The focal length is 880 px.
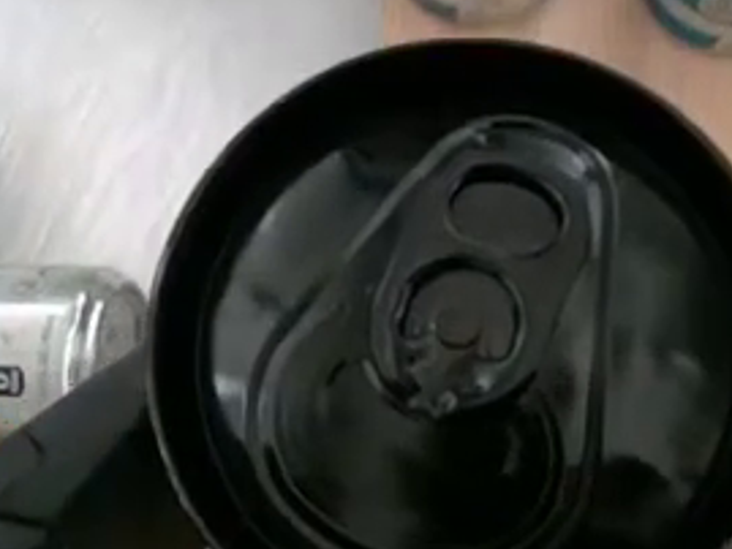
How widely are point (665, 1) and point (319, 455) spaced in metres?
0.201

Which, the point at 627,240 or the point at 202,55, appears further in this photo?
the point at 202,55

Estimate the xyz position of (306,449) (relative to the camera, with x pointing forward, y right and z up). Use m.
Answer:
(0.079, -0.005, -0.015)

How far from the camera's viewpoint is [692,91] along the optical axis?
0.245 meters

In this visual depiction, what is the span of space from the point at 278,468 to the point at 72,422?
0.060 feet

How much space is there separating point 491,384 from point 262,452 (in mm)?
21

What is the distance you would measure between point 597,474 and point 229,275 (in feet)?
0.124

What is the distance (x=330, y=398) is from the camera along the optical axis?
0.260 feet

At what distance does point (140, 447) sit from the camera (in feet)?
0.248

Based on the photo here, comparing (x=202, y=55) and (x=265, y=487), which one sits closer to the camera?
(x=265, y=487)

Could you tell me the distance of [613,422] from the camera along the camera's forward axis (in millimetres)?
77

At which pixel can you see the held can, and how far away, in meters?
(477, 357), 0.076 meters

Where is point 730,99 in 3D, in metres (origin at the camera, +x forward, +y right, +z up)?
(0.244, 0.102, 0.049)

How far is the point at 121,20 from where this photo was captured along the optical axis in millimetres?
321

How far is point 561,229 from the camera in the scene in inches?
3.08

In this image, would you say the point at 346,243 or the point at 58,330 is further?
the point at 58,330

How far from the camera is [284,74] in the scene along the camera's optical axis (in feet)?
1.018

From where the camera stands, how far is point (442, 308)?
77mm
